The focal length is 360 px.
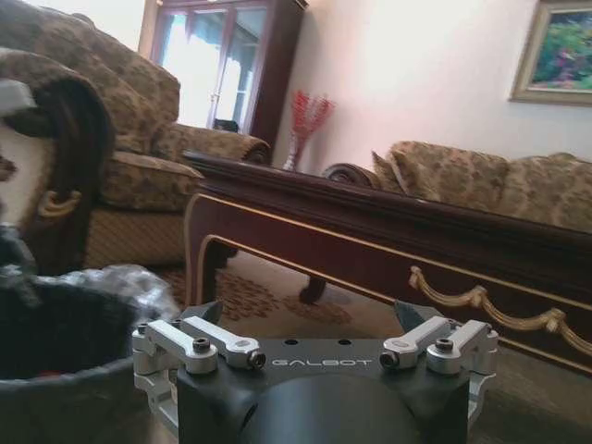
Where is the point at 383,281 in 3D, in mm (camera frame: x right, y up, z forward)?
(175, -110, 695)

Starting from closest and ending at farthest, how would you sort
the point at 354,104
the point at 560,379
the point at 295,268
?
the point at 295,268
the point at 560,379
the point at 354,104

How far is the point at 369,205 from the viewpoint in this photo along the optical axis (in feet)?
2.258

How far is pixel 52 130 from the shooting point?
1.007m

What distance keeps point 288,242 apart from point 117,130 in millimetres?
1202

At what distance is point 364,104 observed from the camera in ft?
9.488

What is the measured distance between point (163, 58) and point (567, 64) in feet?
10.902

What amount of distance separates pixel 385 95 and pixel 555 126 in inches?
45.19

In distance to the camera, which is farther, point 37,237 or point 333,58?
point 333,58

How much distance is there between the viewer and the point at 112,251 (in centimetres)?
126.7

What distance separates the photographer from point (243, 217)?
2.852 feet

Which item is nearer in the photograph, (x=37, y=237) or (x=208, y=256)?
(x=208, y=256)

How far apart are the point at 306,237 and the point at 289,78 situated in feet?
9.146

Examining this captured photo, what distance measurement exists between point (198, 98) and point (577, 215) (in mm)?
2999

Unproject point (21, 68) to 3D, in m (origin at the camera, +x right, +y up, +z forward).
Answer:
(-0.678, 0.390, 0.901)

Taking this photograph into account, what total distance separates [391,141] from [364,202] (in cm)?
226.0

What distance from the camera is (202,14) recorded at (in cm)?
330.3

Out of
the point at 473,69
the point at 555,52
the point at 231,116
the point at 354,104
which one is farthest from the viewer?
the point at 231,116

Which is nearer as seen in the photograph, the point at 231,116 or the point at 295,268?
the point at 295,268

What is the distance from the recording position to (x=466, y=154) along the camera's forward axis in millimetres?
2253

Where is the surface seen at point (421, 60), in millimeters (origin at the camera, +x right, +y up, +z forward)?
(958, 1215, 2667)

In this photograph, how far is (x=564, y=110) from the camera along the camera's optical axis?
7.292ft

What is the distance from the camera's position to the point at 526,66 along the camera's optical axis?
7.615ft
